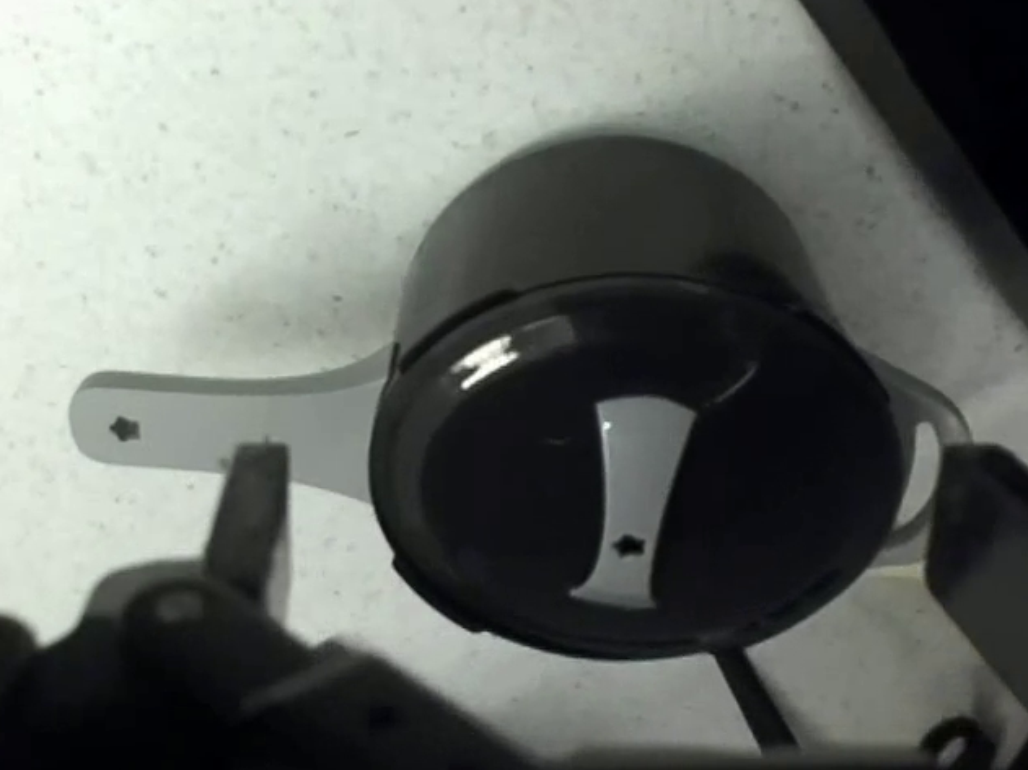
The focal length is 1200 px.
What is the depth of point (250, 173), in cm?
31.9
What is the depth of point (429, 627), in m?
0.414
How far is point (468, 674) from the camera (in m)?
0.427
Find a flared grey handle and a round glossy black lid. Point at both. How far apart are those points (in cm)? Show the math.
Flared grey handle: pixel (924, 407), depth ≈ 25.4 cm
Round glossy black lid: pixel (641, 456), depth ≈ 23.9 cm
Offset in the image plane ≈ 6.4 cm
Depth offset = 25.4 - 23.9 = 1.5 cm
Straight-line distance = √(offset in the image plane² + depth offset²) = √(6.4² + 1.5²) = 6.6 cm
